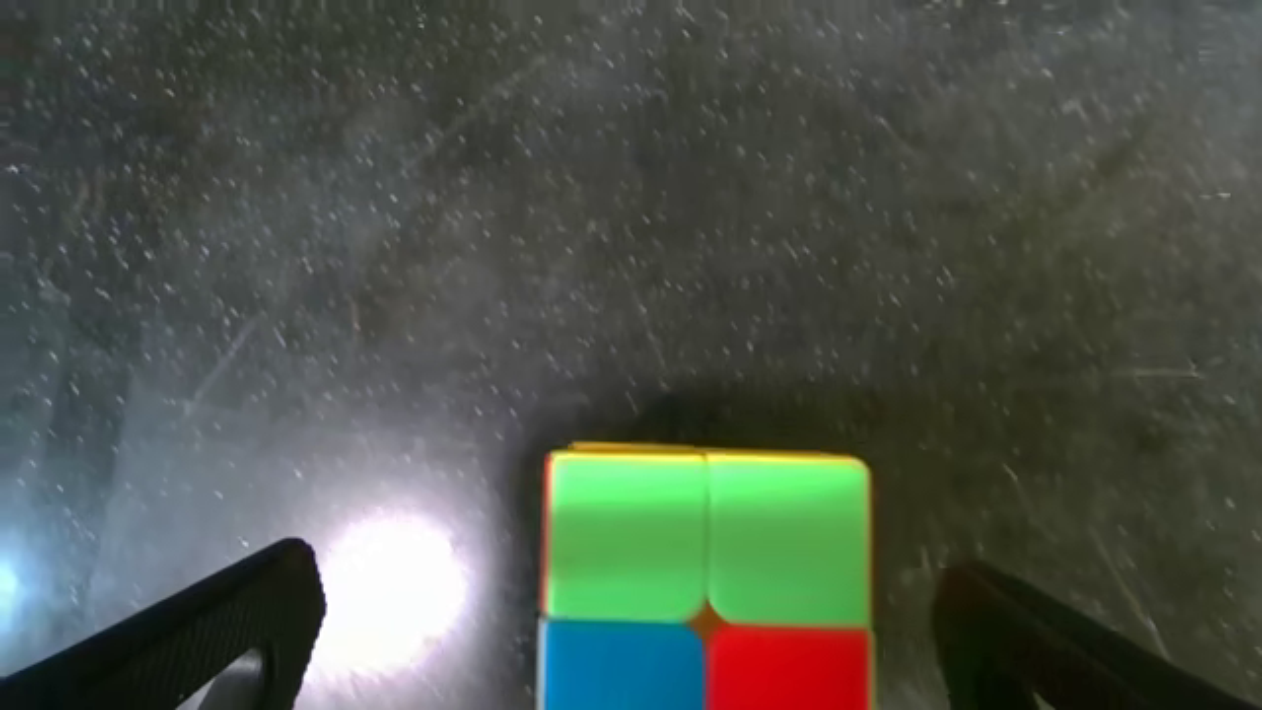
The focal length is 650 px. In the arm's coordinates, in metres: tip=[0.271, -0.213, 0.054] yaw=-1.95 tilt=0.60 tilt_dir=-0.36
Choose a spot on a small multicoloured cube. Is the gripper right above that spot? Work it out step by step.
Small multicoloured cube: pixel (704, 574)
Going straight down, the gripper lands at: (629, 559)
Gap right in the picture ≈ 0.011 m
Gap up in the picture ≈ -0.001 m
Picture right, in the arm's axes = (cos(yaw), sin(yaw)) = (cos(-1.95), sin(-1.95)) = (-0.370, -0.929)
Picture up, in the arm's axes = (-sin(yaw), cos(yaw)) = (0.929, -0.370)
Move = gap right × picture right + gap up × picture up = 0.011 × (-0.370, -0.929) + (-0.001) × (0.929, -0.370) = (-0.005, -0.010) m
Goal = tip + move = (0.271, -0.213) + (-0.005, -0.010) = (0.266, -0.223) m
Distance to move = √((-0.005)² + (-0.010)²) = 0.011 m
Lined up (within 0.02 m)? 0.011 < 0.02, so yes
